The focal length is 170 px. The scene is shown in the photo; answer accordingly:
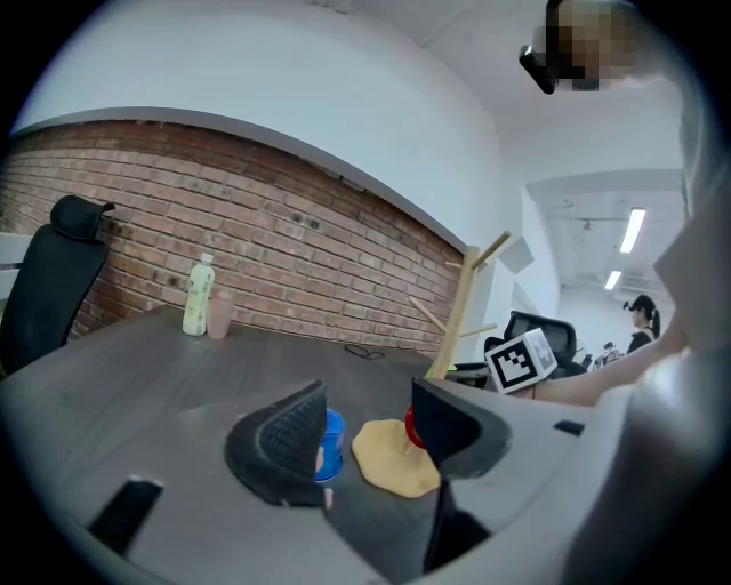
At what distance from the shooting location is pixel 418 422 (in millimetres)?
96

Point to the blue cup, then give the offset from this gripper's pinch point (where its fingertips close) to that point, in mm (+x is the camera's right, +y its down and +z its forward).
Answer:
(330,445), offset (-50, 123, 48)

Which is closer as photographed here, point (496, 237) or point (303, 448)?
point (303, 448)

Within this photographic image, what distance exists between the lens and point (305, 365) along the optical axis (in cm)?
44.5

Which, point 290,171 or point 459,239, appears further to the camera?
point 459,239

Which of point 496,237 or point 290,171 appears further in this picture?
point 496,237

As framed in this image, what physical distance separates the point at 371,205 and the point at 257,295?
0.622 metres

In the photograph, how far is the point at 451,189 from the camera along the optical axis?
31.06 inches

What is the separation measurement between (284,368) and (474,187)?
1.328 meters

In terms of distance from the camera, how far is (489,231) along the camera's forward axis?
994 mm

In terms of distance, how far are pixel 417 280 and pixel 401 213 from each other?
368mm

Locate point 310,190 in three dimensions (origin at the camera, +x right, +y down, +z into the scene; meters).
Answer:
(-0.232, -0.415, 0.617)

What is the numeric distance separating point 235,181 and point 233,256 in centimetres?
29.1

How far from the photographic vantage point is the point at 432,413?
85 millimetres

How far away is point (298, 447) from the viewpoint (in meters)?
0.067

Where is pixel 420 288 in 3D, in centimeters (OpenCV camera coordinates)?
(29.8, -2.3, 93.7)

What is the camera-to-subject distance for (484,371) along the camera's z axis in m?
0.218

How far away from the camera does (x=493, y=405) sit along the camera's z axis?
61 mm
